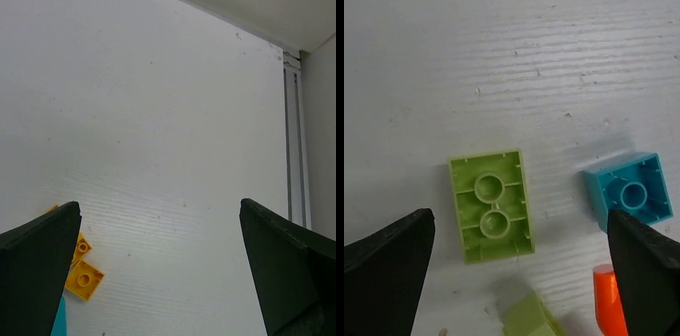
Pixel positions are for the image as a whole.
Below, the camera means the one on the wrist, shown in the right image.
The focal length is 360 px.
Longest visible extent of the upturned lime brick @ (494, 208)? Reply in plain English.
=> I'd put the upturned lime brick @ (494, 208) at 4.6 centimetres.
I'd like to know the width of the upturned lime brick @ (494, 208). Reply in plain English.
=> Approximately 3.1 centimetres.
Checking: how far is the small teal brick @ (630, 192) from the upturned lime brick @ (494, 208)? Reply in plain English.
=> 6.5 centimetres
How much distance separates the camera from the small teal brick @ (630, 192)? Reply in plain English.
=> That's 17.0 centimetres.
